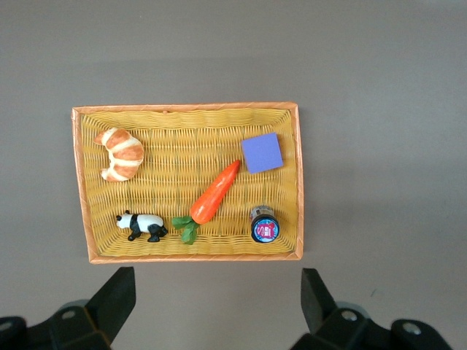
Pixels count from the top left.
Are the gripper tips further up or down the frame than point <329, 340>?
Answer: up
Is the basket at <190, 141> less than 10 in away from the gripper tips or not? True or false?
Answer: false
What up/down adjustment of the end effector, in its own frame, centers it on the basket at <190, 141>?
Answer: up by 3.9 in
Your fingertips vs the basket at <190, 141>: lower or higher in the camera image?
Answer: lower
